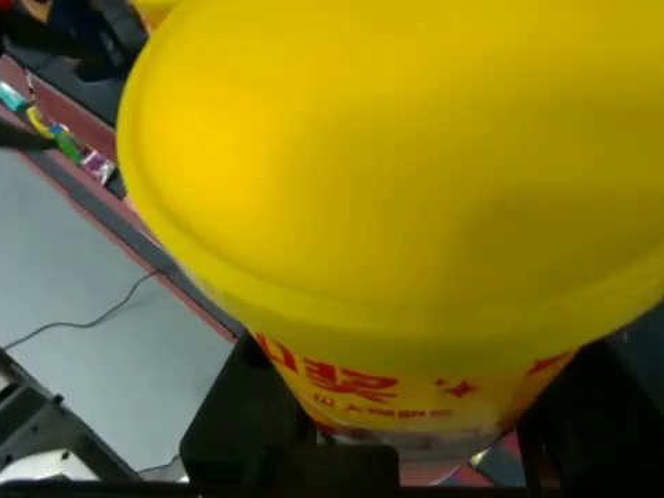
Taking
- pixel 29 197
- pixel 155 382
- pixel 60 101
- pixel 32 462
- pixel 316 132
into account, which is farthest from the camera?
pixel 29 197

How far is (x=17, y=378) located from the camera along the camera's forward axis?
512 millimetres

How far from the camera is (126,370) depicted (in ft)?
4.558

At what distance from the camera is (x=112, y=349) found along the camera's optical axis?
142.7cm

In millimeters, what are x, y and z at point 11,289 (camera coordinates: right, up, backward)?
(-1058, -136, -1584)

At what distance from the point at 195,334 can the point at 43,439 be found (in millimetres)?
909

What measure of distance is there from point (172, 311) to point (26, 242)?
0.654 m

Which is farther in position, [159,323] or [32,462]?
[159,323]

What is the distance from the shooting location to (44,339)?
148.5 cm

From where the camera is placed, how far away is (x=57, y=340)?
1476mm

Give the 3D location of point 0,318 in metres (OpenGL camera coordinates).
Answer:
(-1.062, -0.225, -1.540)

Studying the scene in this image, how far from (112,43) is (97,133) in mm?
103

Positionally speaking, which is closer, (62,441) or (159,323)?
(62,441)

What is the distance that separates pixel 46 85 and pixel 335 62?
64.6 centimetres

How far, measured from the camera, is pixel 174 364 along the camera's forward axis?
1.363 m

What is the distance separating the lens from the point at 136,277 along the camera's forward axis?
149.5cm

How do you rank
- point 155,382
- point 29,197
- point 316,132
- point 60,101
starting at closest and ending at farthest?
point 316,132, point 60,101, point 155,382, point 29,197

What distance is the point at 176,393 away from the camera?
1.329 metres

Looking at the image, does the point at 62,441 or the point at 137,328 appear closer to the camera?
the point at 62,441

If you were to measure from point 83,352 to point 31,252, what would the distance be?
0.453m

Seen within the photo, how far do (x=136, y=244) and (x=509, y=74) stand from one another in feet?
5.174

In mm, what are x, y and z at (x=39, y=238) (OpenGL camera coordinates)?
(-1015, 35, -1656)

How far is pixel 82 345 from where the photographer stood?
4.766 feet
